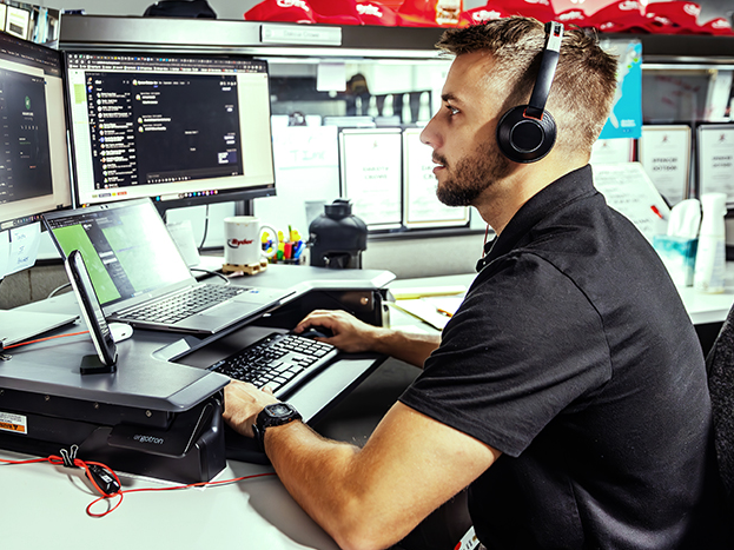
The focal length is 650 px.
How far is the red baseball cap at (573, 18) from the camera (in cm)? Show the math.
Opposite edges: (556, 20), (586, 14)
Actual span: about 8.0 cm
Apparent span = sqrt((586 - 556)^2 + (20 - 14)^2) = 31 px
Depth = focal length * actual span / apparent span = 650 * 8.0 / 31 = 167.7 cm
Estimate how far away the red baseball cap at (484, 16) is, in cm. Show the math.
Opposite edges: (460, 24), (502, 13)
Actual span: about 11.1 cm
Apparent span = sqrt((502 - 460)^2 + (24 - 13)^2) = 43 px
Depth = focal length * actual span / apparent span = 650 * 11.1 / 43 = 167.8 cm
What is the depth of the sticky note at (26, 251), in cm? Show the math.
Opposite edges: (40, 222), (8, 273)
Actual span: about 10.3 cm
Apparent span = sqrt((40 - 8)^2 + (273 - 222)^2) = 60 px
Depth = focal length * actual span / apparent span = 650 * 10.3 / 60 = 111.6 cm
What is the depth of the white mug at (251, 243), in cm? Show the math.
Opposite edges: (225, 240), (278, 240)
Actual span: about 12.7 cm
Apparent span = 278 - 225 = 53 px
Depth = focal length * actual span / apparent span = 650 * 12.7 / 53 = 155.8 cm
